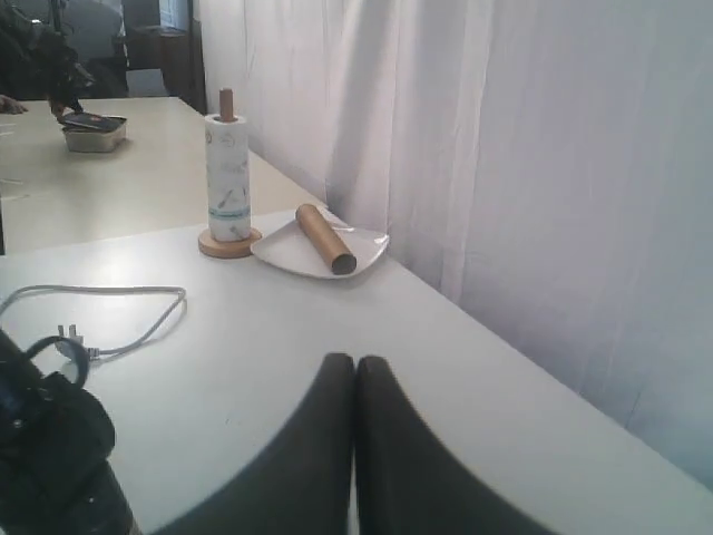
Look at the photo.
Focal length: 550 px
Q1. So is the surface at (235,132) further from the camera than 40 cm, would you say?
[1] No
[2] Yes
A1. 2

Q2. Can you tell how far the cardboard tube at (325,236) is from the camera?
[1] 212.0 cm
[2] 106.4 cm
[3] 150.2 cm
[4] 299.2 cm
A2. 2

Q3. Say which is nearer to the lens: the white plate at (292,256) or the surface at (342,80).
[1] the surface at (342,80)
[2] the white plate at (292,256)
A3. 2

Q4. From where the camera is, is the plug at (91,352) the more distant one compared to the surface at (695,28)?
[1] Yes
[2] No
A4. 1

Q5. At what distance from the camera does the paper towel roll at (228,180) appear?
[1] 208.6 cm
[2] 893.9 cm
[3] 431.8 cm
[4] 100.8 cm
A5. 4

